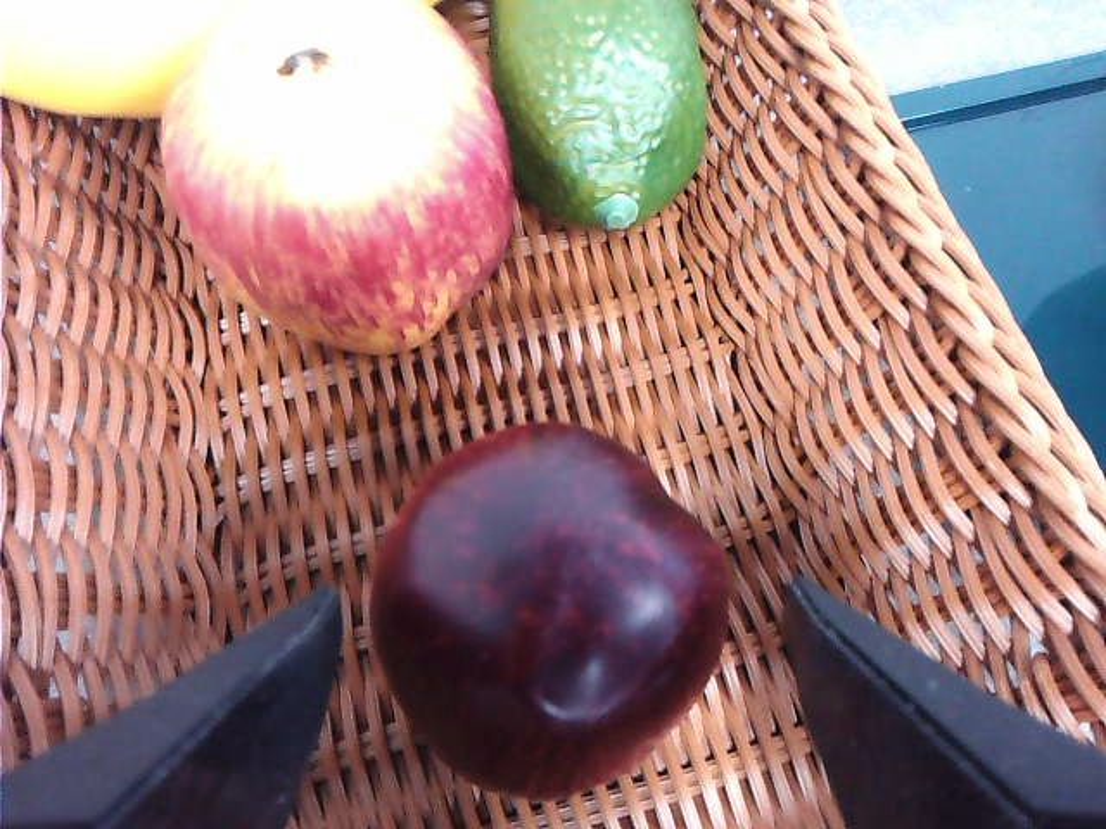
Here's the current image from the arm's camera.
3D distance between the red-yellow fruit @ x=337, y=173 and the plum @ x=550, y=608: 86 mm
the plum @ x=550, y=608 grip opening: 56 mm
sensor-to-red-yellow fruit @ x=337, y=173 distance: 142 mm
